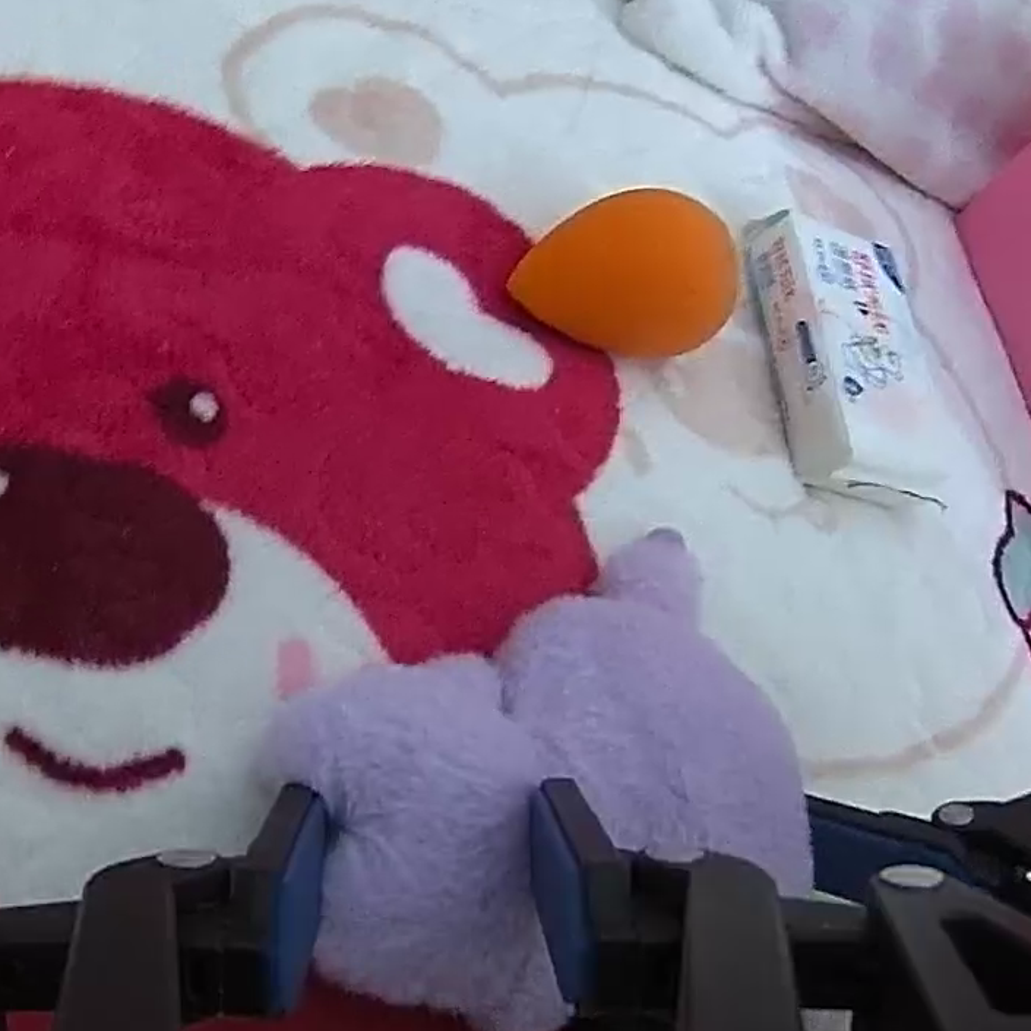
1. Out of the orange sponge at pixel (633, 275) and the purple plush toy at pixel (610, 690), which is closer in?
purple plush toy
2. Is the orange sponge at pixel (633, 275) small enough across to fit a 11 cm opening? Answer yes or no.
Yes
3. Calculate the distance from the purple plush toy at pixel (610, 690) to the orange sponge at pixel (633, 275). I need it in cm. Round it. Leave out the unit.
10
